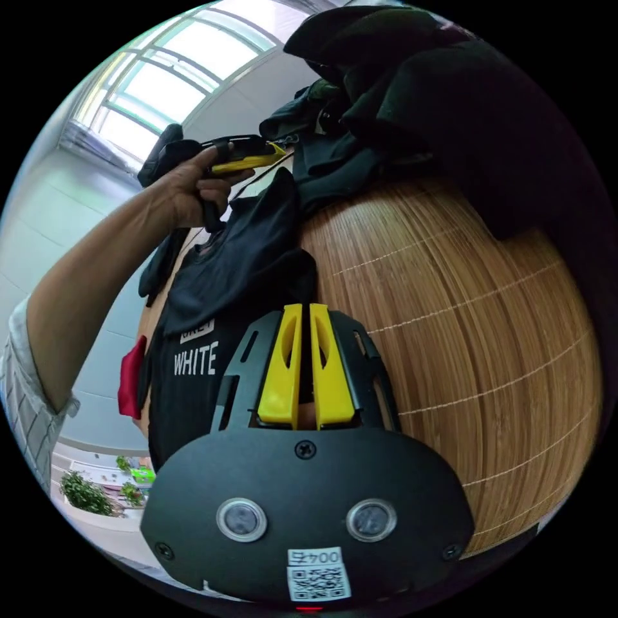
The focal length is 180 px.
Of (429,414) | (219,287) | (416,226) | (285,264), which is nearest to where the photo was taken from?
(429,414)

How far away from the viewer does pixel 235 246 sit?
31.6 centimetres

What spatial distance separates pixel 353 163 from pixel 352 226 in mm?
112

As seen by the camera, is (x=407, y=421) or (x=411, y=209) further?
(x=411, y=209)

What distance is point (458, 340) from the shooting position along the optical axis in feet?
0.369

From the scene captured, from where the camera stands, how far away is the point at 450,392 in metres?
0.104

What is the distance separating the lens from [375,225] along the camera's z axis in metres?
0.190

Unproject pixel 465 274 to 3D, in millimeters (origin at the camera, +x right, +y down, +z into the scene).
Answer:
(139, -35, 121)

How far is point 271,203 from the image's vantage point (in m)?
0.272

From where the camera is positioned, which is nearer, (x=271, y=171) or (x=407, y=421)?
(x=407, y=421)

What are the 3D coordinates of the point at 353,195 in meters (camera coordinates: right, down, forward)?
(0.065, -0.173, 0.223)

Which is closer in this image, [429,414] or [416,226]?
[429,414]

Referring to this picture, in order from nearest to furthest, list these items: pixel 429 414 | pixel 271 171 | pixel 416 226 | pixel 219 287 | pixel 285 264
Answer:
pixel 429 414
pixel 416 226
pixel 285 264
pixel 219 287
pixel 271 171

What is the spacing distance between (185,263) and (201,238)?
127 millimetres

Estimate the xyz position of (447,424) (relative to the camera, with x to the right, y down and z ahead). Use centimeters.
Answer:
(10.7, 8.4, 9.6)

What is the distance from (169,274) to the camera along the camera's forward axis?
0.707 metres

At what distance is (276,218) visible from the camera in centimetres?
25.3

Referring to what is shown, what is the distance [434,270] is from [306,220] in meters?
0.203

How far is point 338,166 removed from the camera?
23.4cm

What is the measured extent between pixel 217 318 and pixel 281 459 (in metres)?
0.282

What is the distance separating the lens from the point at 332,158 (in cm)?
23.9

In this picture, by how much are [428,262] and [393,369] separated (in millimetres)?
106

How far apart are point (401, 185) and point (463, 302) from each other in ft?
0.582
